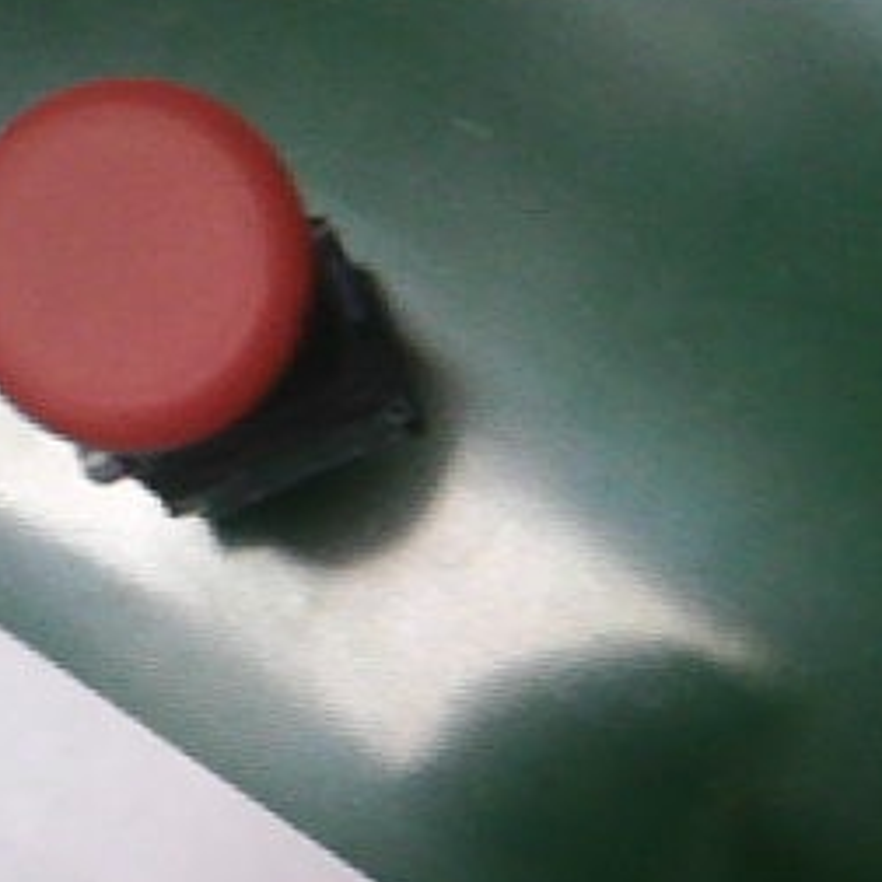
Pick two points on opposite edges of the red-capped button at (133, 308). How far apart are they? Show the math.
Real span ~ 3.1 cm
Endpoints: (133, 82), (133, 449)
Span in pixels = 449 - 82 = 367 px
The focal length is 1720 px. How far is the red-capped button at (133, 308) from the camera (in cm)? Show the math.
Depth = focal length * real span / span in pixels = 1720 * 3.1 / 367 = 14.5 cm
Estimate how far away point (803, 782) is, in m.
0.238
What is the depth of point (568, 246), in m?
0.244
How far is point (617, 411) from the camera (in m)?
0.242
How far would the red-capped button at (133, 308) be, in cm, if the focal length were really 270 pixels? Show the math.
Depth = focal length * real span / span in pixels = 270 * 3.1 / 367 = 2.3 cm
